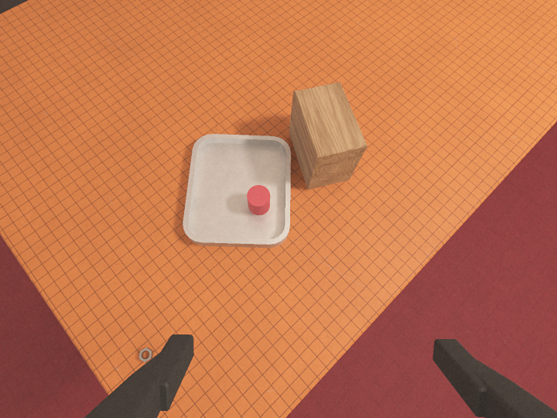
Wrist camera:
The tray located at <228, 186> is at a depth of 33.3 centimeters.
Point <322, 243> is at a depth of 31.9 centimeters.
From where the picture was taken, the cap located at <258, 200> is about 30.2 centimeters away.
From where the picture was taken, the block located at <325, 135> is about 28.2 centimeters away.
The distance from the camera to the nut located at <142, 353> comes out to 27.7 centimeters.
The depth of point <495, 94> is 38.9 centimeters.
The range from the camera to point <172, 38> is 40.4 centimeters.
